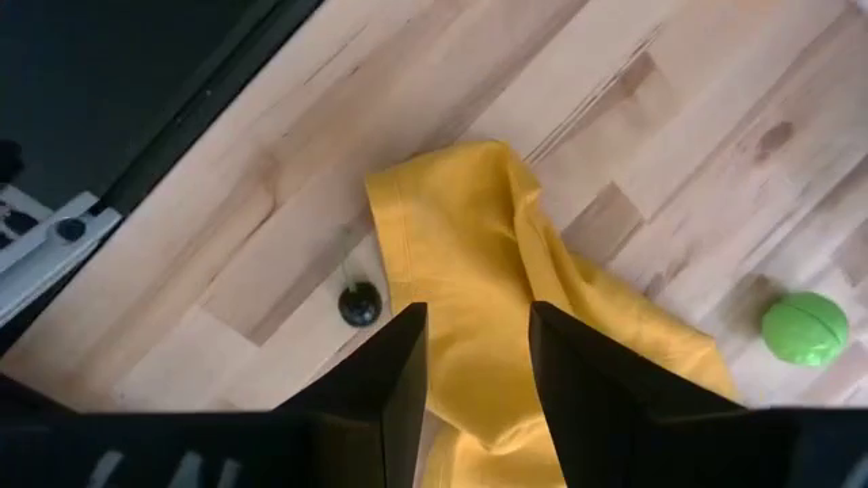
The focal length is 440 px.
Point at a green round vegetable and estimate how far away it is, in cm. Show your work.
Pixel: (803, 320)
Opposite edges: (804, 293), (804, 363)
Size in pixels = 363 − 293 = 70 px
Actual size ≈ 4.9 cm
Distance from the camera = focal length × actual size / size in pixels = 440 × 4.9 / 70 = 30.8 cm
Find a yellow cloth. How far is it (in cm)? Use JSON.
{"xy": [478, 258], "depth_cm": 24.7}
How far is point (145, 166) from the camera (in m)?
0.217
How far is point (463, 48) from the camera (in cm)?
23.4
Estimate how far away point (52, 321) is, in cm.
22.6
